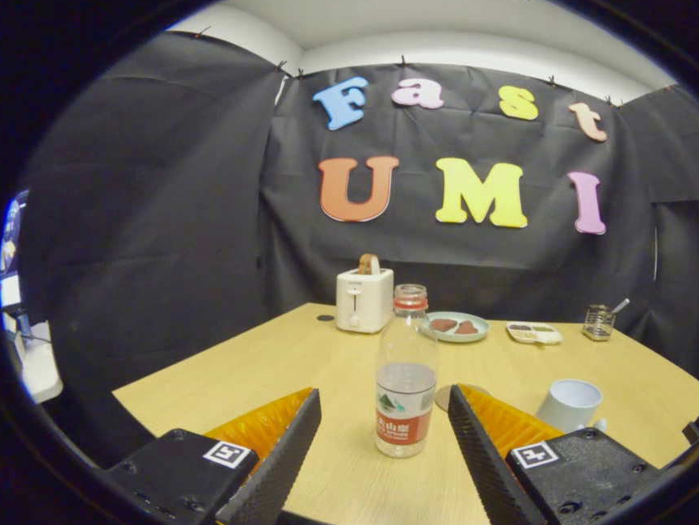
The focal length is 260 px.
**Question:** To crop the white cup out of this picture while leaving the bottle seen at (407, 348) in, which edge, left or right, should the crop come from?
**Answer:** Right

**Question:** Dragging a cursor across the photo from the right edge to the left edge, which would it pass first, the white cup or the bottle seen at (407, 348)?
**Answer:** The white cup

